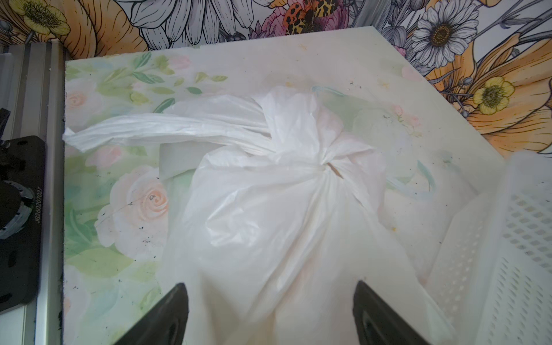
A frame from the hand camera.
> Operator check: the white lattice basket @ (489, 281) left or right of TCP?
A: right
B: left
A
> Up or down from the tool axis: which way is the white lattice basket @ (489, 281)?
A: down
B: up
A
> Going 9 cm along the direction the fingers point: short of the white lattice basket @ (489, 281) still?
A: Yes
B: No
B
